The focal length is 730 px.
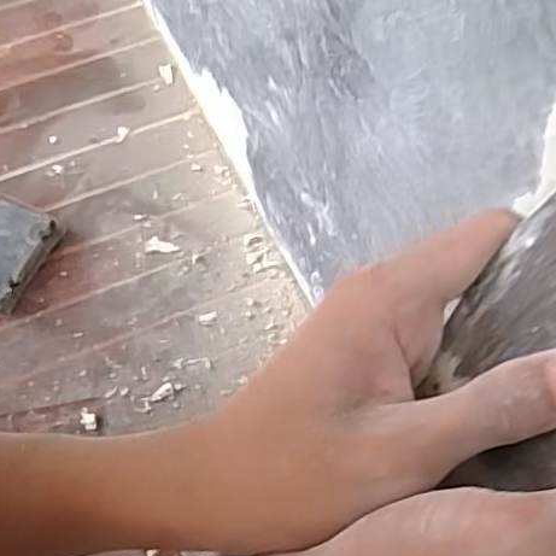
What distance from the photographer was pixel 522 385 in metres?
0.19

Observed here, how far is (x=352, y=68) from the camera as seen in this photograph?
299mm

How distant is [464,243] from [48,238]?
0.40 m

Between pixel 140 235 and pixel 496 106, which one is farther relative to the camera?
pixel 140 235

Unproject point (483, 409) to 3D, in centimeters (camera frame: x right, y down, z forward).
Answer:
(5.3, 3.5, 18.7)

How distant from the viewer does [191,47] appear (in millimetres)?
547

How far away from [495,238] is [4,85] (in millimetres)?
517

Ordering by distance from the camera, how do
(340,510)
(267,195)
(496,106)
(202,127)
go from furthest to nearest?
(202,127)
(267,195)
(496,106)
(340,510)

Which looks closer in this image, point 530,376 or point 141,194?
point 530,376

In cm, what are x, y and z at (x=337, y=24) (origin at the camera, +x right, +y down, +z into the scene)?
(2.3, -9.7, 29.4)

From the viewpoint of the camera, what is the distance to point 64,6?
65.0 cm

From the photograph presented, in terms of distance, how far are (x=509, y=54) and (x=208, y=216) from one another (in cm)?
36.4

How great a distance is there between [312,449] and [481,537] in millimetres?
49

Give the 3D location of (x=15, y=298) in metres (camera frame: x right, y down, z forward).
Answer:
(-0.187, 0.016, 0.515)

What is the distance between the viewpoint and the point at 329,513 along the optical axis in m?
0.19

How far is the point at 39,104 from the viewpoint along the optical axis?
60.4cm

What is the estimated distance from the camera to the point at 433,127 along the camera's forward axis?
262 millimetres

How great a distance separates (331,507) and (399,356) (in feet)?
0.15

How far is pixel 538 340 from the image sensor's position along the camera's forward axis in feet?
0.65

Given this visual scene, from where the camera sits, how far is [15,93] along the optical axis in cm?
60.9

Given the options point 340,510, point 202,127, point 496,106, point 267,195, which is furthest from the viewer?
point 202,127

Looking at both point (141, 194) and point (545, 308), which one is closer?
point (545, 308)

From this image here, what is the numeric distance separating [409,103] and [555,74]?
7.9 cm
